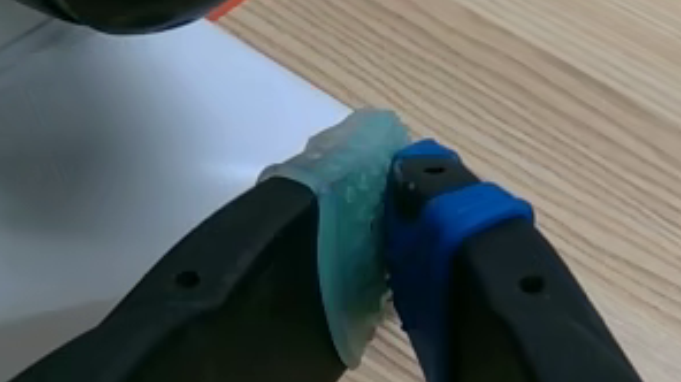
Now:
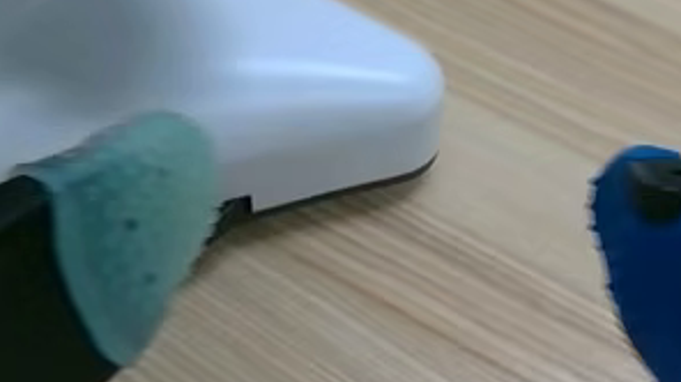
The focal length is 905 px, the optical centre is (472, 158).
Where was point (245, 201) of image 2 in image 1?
hidden
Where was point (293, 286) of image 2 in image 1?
out of view
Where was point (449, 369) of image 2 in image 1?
out of view
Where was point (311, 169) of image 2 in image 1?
hidden
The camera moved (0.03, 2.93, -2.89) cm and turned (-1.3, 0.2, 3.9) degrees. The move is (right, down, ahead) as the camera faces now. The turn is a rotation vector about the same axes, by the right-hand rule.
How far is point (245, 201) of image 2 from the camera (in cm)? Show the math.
In image 1: hidden, so can't triangulate
Estimated depth ~ 26.6 cm
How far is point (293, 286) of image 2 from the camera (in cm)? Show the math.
In image 1: out of view, so can't triangulate
Estimated depth ~ 27.3 cm
